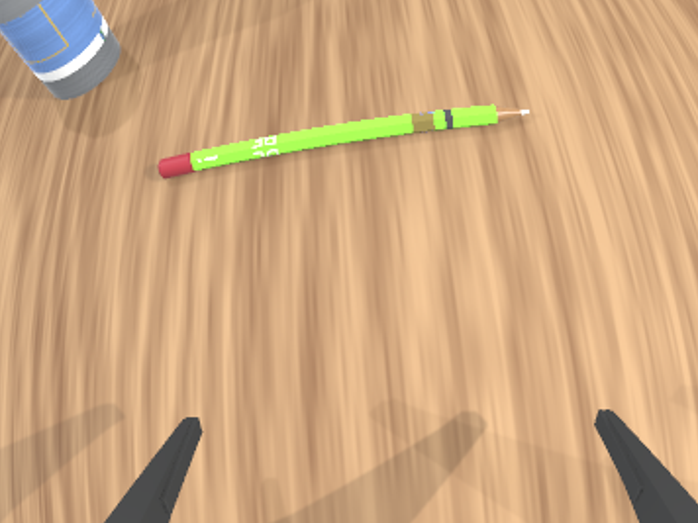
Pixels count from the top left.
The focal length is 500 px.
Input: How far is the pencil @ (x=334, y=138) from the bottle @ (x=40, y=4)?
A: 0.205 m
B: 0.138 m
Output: B
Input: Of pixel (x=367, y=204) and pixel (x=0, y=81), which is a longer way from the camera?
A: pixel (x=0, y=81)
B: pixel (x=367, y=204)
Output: A
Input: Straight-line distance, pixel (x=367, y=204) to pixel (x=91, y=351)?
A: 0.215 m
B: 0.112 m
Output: B
